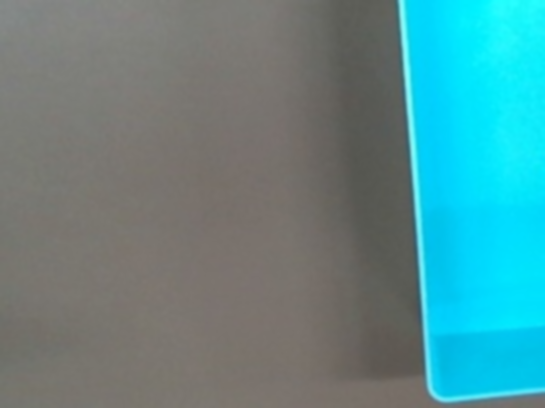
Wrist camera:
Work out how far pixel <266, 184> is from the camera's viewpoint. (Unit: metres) About 0.598m.
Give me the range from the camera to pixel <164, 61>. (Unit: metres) About 0.583m.
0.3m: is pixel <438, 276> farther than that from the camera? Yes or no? Yes.
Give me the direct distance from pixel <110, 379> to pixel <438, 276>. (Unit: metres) About 0.307m.
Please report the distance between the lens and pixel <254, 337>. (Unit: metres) About 0.628m.
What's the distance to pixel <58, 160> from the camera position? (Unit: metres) About 0.608m.
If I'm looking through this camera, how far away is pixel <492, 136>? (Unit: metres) About 0.572m.
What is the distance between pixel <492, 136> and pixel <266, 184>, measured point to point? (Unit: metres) About 0.190m.
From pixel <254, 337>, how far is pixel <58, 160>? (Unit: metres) About 0.224m.
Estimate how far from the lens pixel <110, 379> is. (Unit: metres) About 0.648m.
